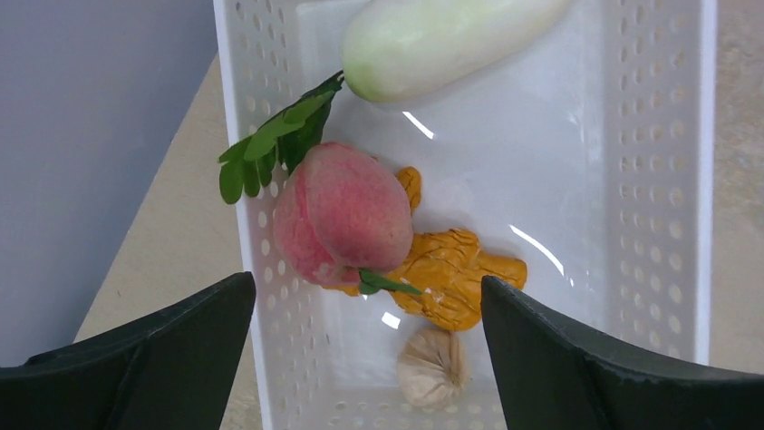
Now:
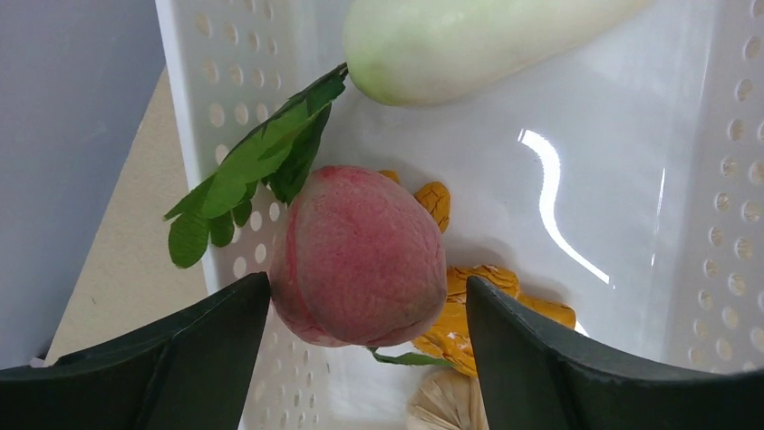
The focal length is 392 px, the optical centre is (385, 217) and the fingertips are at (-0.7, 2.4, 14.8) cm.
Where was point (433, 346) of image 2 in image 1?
[414, 301]
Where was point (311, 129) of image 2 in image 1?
[317, 116]
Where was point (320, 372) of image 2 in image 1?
[321, 343]
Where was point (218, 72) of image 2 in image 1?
[252, 74]
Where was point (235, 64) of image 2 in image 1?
[262, 72]
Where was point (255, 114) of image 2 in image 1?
[274, 109]
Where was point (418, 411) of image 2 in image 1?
[406, 358]
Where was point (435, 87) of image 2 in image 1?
[405, 84]
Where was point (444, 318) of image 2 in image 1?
[420, 274]
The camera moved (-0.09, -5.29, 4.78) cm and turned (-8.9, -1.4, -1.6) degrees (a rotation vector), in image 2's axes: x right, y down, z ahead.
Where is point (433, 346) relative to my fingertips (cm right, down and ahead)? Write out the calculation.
Match in image 1: (414, 301)
Lens distortion: small
With the camera's turn undone = (414, 301) rotated by (8.9, 1.4, 1.6) degrees = (421, 240)
Parallax in y = 240 - 346 = -106 px
Pixels from centre = 240 - 217 = 23 px
Depth = (focal length · move down - pixels from centre · move ahead) / parallax = (392 · (-5.29) - 23 · 4.78) / (-106) = (-2073.68 - 109.94) / (-106) = -2183.62 / (-106) = 20.6 cm
Right of the camera = (x - centre x) · depth / focal length = (433 - 385) · 20.6 / 392 = 2.5 cm
Down from the camera = (y - centre y) · depth / focal length = (346 - 217) · 20.6 / 392 = 6.8 cm
From the fingertips = (right, down, depth) - fingertips = (2.5, 6.8, 20.6) - (-0.7, 2.4, 14.8) = (3.2, 4.4, 5.8) cm
If I closed now, would that point be between the fingertips? no
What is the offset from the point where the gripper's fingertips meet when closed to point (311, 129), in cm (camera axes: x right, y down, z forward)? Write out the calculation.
Match in image 1: (317, 116)
Lens distortion: small
With the camera's turn undone = (317, 116) rotated by (8.9, 1.4, 1.6) degrees = (327, 46)
Parallax in y = 46 - 129 = -83 px
Pixels from centre = 46 - 217 = -171 px
Depth = (focal length · move down - pixels from centre · move ahead) / parallax = (392 · (-5.29) - (-171) · 4.78) / (-83) = (-2073.68 - (-817.38)) / (-83) = -1256.3 / (-83) = 15.1 cm
Right of the camera = (x - centre x) · depth / focal length = (311 - 385) · 15.1 / 392 = -2.9 cm
Down from the camera = (y - centre y) · depth / focal length = (129 - 217) · 15.1 / 392 = -3.4 cm
From the fingertips = (right, down, depth) - fingertips = (-2.9, -3.4, 15.1) - (-0.7, 2.4, 14.8) = (-2.2, -5.8, 0.3) cm
If I closed now, would that point be between the fingertips? no
